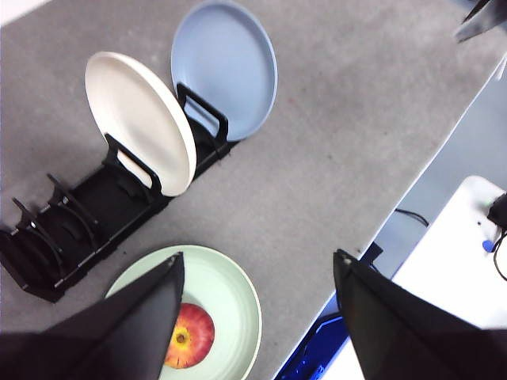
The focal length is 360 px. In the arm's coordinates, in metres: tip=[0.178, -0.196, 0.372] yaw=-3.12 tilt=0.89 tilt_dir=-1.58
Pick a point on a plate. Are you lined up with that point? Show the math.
Plate: at (230, 298)
Going straight down, the gripper lands at: (250, 358)
Gap right in the picture ≈ -0.026 m
Gap up in the picture ≈ 0.073 m
Picture right, in the arm's axes = (cos(yaw), sin(yaw)) = (cos(-3.12), sin(-3.12)) = (-1.000, -0.022)
Picture up, in the arm's axes = (-sin(yaw), cos(yaw)) = (0.022, -1.000)
Move = gap right × picture right + gap up × picture up = -0.026 × (-1.000, -0.022) + 0.073 × (0.022, -1.000) = (0.028, -0.072) m
Goal = tip + move = (0.178, -0.196) + (0.028, -0.072) = (0.206, -0.268) m
Length of the move = √(0.028² + (-0.072)²) = 0.077 m
Lined up (within 0.02 m)? 0.077 ≥ 0.02, so no
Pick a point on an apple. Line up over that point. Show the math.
Apple: at (189, 336)
Going straight down, the gripper lands at: (250, 358)
Gap right in the picture ≈ -0.068 m
Gap up in the picture ≈ 0.017 m
Picture right, in the arm's axes = (cos(yaw), sin(yaw)) = (cos(-3.12), sin(-3.12)) = (-1.000, -0.022)
Picture up, in the arm's axes = (-sin(yaw), cos(yaw)) = (0.022, -1.000)
Move = gap right × picture right + gap up × picture up = -0.068 × (-1.000, -0.022) + 0.017 × (0.022, -1.000) = (0.068, -0.016) m
Goal = tip + move = (0.178, -0.196) + (0.068, -0.016) = (0.246, -0.212) m
Length of the move = √(0.068² + (-0.016)²) = 0.070 m
Lined up before moving (within 0.02 m)? 0.070 ≥ 0.02, so no
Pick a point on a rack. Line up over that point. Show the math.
Rack: at (88, 221)
Going straight down, the gripper lands at: (250, 358)
Gap right in the picture ≈ -0.203 m
Gap up in the picture ≈ 0.150 m
Picture right, in the arm's axes = (cos(yaw), sin(yaw)) = (cos(-3.12), sin(-3.12)) = (-1.000, -0.022)
Picture up, in the arm's axes = (-sin(yaw), cos(yaw)) = (0.022, -1.000)
Move = gap right × picture right + gap up × picture up = -0.203 × (-1.000, -0.022) + 0.150 × (0.022, -1.000) = (0.206, -0.146) m
Goal = tip + move = (0.178, -0.196) + (0.206, -0.146) = (0.384, -0.342) m
Length of the move = √(0.206² + (-0.146)²) = 0.252 m
Lined up before moving (within 0.02 m)? 0.252 ≥ 0.02, so no
